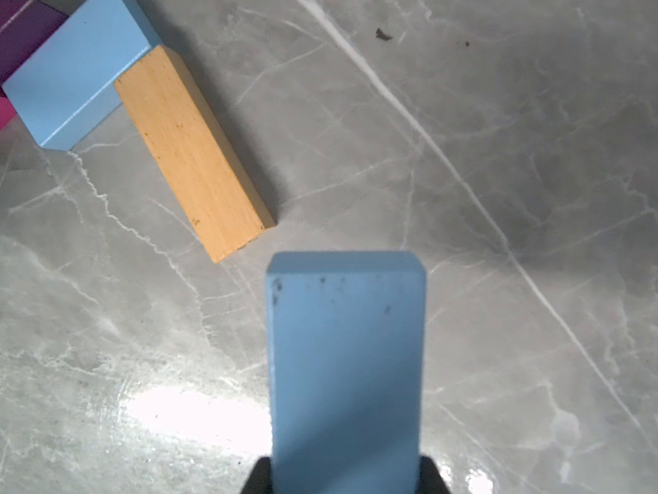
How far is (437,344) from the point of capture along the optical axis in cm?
16.6

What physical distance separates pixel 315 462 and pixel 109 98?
0.499ft

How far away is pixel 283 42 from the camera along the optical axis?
164mm

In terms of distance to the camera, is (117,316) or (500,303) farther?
(117,316)

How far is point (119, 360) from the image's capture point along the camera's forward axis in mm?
187

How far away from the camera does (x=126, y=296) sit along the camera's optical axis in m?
0.184

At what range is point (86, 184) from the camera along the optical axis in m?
0.182

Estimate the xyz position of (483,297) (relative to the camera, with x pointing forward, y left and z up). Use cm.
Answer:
(16.2, -5.8, -1.8)

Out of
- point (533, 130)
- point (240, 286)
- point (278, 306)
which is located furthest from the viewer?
point (240, 286)

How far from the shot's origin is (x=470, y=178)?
158mm

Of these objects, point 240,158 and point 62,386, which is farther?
point 62,386

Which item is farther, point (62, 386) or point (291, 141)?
point (62, 386)

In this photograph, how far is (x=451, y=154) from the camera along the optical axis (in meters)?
0.159

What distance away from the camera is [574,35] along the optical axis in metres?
0.149

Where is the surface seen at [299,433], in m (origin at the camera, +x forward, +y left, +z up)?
(0.081, 0.006, -0.033)

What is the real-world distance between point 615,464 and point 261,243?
15.4 cm

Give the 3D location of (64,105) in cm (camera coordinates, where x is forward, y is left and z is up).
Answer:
(16.4, 10.3, 5.1)

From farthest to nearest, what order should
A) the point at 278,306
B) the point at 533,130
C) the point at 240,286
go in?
1. the point at 240,286
2. the point at 533,130
3. the point at 278,306

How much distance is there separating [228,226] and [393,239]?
0.206ft

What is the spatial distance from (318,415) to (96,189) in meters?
0.150

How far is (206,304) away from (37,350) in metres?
0.087

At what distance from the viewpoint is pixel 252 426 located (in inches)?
7.11

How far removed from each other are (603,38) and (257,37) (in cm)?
12.4
